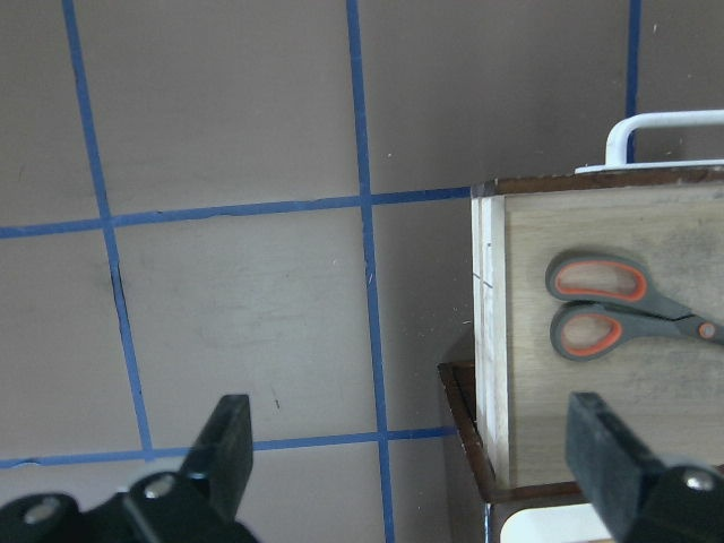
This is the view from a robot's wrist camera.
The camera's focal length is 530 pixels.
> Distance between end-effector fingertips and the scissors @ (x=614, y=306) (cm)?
27.2
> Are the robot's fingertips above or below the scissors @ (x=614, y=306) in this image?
below
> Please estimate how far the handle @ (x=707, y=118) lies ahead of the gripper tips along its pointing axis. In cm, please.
21.5
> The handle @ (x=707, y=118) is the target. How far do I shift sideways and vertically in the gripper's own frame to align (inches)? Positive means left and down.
-8.1, -3.8
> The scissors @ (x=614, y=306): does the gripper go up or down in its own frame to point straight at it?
down
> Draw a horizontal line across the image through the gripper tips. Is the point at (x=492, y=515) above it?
no
